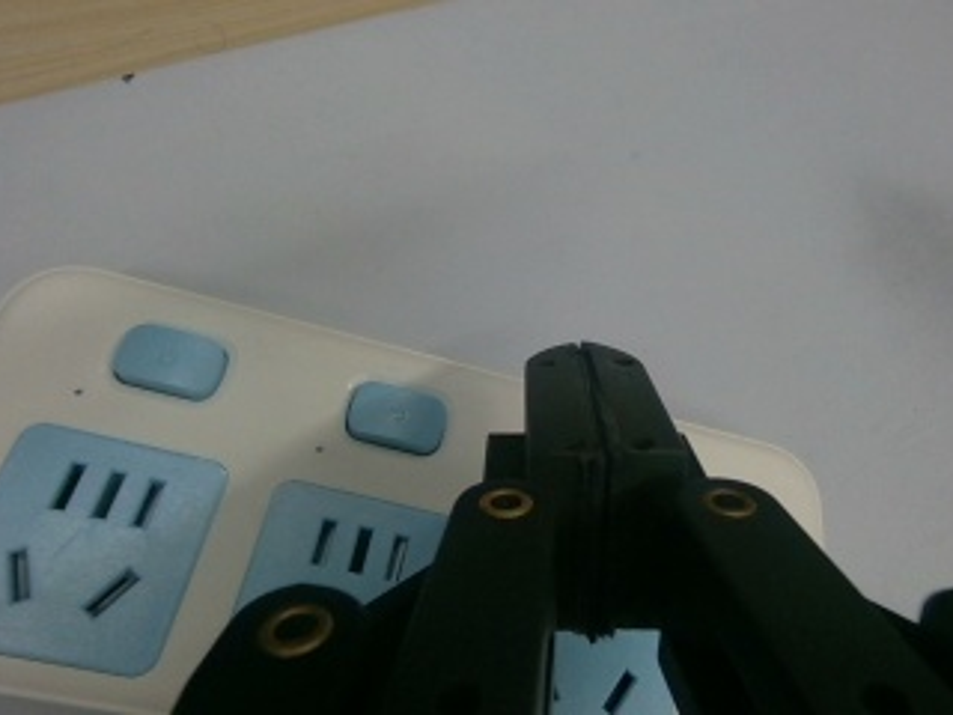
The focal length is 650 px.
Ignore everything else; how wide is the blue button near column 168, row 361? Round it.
roughly 1 cm
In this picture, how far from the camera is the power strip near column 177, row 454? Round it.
11 cm, roughly.
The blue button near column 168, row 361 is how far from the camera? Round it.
Its depth is about 12 cm.
